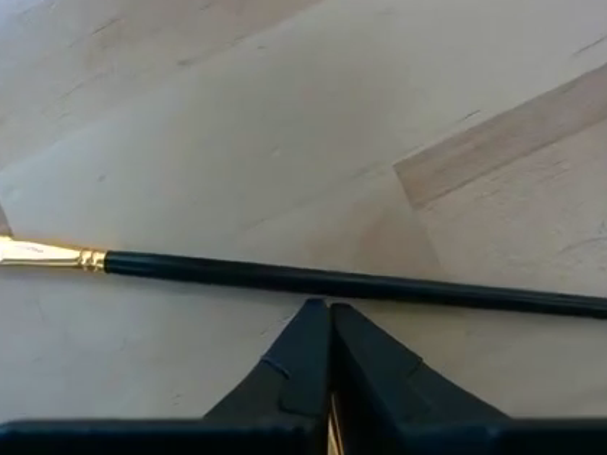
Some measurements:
What depth does the camera see the brush @ <310, 278> at? Report lengths in cm. Leave out the unit.

10.9

Hey, which is nearer the camera, point <110, 65> or point <304, 403>?

point <304, 403>

nearer the camera? point <445, 162> or point <377, 412>

point <377, 412>

How far is point <590, 354> from where the picture was taken? Report lengths in cm. Leave out the unit.

10.6

Please report the distance between the lens and point <497, 58>. Report lengths in cm. Leave out the unit.

11.0

